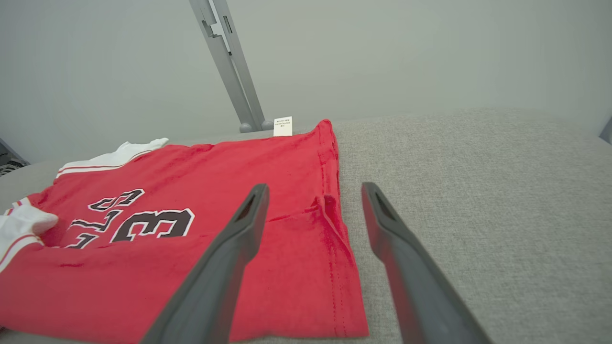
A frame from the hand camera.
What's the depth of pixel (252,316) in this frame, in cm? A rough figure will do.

15 centimeters

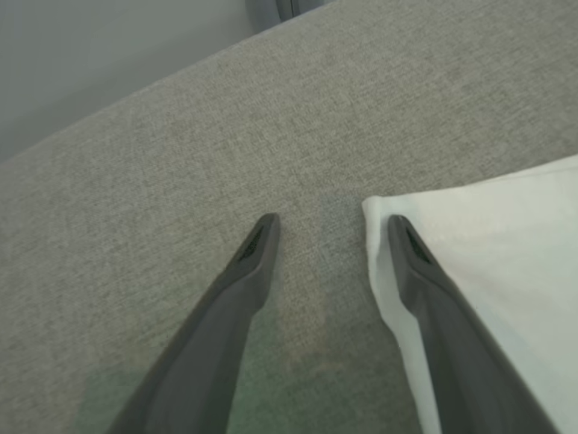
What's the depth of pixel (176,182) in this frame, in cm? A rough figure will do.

11 centimeters

